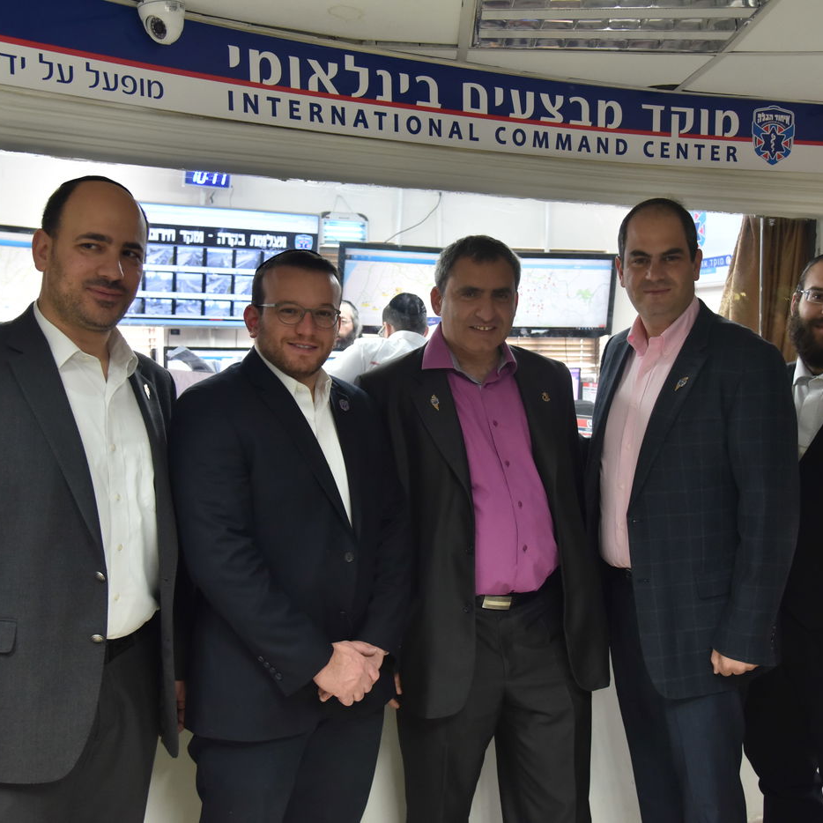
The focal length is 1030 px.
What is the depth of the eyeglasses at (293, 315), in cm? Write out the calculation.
Edge pixels: (256, 306), (341, 316)
Physical size ~ 16.3 cm
Apparent size = sqrt((341 - 256)**2 + (316 - 306)**2) = 86 px
Depth = focal length * physical size / apparent size = 1030 * 16.3 / 86 = 195.2 cm
